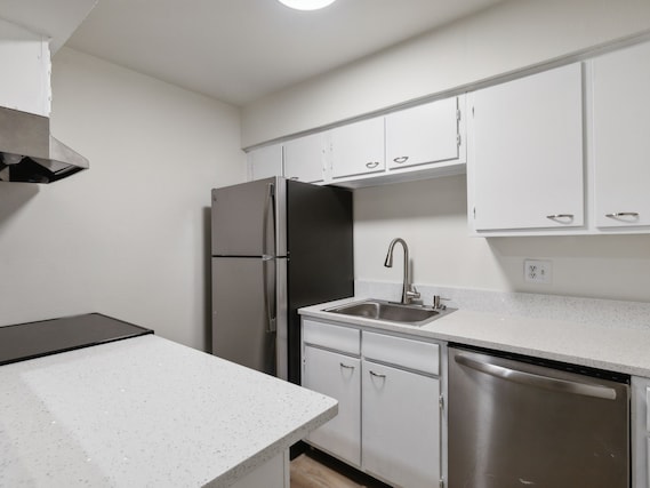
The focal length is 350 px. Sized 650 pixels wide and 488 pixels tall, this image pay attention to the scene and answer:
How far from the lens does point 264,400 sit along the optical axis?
0.88 metres

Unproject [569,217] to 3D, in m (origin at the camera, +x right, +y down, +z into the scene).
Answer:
(1.05, -0.11, 1.48)

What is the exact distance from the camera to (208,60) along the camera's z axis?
85.9 inches

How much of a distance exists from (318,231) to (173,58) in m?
1.40

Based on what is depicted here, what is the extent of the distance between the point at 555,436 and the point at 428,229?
125 centimetres

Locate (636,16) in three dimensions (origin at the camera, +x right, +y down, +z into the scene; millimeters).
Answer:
(1224, -892, 1346)

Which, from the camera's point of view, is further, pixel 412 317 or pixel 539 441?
pixel 412 317

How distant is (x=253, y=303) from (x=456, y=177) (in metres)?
1.46

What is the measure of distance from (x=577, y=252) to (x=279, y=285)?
1.57 metres

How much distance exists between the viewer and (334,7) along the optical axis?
66.7 inches

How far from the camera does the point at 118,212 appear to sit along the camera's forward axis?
2211 mm

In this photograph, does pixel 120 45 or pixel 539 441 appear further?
pixel 120 45

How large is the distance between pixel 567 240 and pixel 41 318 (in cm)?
279

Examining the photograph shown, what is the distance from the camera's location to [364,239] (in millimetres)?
2493

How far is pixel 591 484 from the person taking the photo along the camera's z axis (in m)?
1.17

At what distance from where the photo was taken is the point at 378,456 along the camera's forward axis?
1.74 metres

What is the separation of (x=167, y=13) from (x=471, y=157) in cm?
168

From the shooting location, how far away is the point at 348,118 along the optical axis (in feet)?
7.20

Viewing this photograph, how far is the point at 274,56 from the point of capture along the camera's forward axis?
84.2 inches

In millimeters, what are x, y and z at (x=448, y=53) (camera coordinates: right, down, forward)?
(646, -997, 1806)

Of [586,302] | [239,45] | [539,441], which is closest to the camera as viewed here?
[539,441]

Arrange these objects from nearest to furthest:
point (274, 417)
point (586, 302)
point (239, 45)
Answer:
point (274, 417), point (586, 302), point (239, 45)

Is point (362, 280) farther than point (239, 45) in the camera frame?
Yes
